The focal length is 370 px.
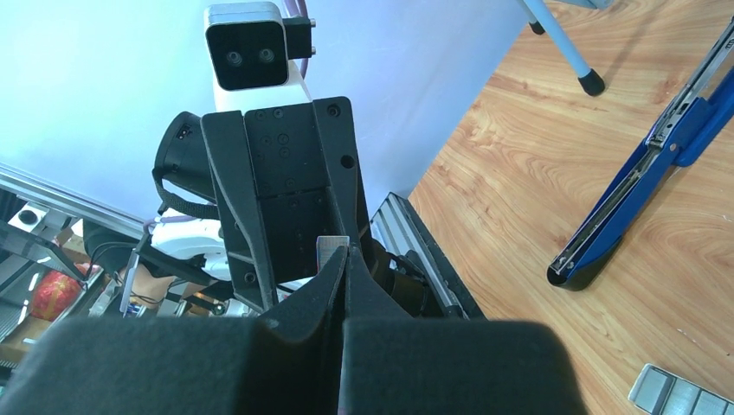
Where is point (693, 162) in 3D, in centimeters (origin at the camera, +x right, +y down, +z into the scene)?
(26.4, -3.4, 29.5)

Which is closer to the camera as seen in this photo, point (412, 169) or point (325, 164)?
point (325, 164)

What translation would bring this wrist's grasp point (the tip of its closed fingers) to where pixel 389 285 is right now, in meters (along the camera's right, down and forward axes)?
(0.038, 0.082, 0.321)

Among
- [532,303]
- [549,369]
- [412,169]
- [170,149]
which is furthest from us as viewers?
[412,169]

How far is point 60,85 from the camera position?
23.80 inches

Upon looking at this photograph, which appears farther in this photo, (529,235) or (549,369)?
(529,235)

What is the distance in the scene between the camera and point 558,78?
0.482 m

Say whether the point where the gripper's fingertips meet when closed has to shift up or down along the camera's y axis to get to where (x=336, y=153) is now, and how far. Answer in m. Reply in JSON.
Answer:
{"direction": "up", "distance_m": 0.047}

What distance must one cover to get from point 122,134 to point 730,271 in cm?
80.0

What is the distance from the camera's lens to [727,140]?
0.282m

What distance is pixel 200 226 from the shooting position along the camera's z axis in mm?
417

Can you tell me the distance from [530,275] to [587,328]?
0.083m

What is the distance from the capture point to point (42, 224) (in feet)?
2.149

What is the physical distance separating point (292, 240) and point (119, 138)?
1.996 feet

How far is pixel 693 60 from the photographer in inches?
13.12

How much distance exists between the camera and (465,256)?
0.490m

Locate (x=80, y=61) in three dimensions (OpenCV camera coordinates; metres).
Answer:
(-0.456, -0.232, 0.594)

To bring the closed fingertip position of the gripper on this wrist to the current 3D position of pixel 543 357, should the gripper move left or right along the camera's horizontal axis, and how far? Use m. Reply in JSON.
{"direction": "right", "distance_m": 0.021}

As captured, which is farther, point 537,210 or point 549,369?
point 537,210

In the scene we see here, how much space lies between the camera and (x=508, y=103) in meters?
0.555

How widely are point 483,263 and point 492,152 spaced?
0.172 m

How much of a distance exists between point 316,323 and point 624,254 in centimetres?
33.1

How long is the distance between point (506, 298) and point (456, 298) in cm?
8.1

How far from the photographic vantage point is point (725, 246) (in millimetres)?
254

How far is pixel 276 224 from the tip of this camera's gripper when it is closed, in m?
0.071

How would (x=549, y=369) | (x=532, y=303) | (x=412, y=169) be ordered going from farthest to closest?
1. (x=412, y=169)
2. (x=532, y=303)
3. (x=549, y=369)

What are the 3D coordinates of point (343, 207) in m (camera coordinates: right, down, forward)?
(-0.010, 0.001, 0.178)
